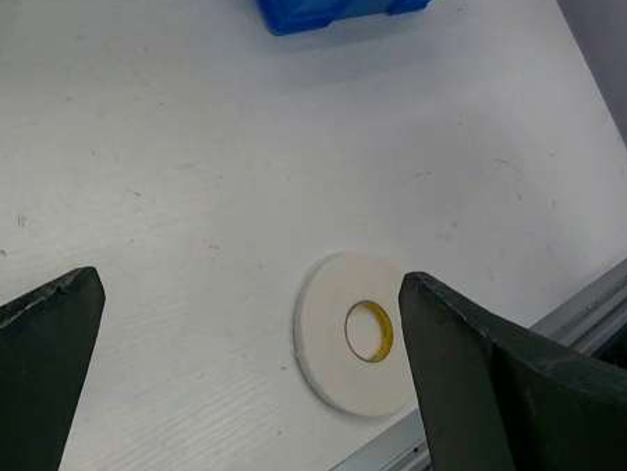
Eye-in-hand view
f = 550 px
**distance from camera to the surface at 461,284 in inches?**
18

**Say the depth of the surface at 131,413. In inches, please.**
11

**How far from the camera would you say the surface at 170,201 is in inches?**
13

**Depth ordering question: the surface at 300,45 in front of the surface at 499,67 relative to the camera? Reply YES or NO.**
YES.

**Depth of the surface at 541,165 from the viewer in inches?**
22

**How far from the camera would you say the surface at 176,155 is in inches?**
13

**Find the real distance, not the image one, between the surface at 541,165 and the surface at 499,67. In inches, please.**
4

